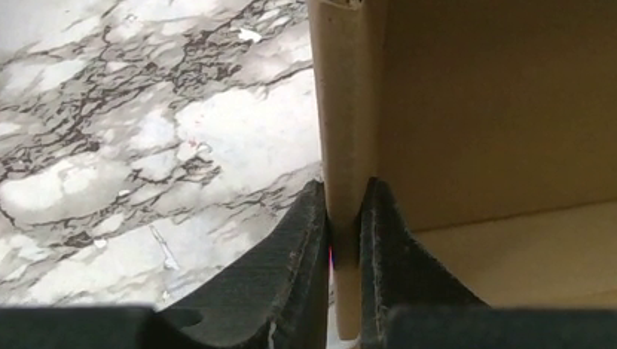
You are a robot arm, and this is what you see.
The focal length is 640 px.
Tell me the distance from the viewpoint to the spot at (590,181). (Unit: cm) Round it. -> Approx. 19 cm.
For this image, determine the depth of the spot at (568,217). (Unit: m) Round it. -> Approx. 0.20 m.
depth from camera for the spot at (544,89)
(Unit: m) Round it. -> Approx. 0.14 m.
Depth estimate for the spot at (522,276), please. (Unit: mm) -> Approx. 195 mm.
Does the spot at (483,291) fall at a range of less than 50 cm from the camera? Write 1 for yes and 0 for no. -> 1
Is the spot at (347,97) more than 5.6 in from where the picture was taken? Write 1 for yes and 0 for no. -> 0
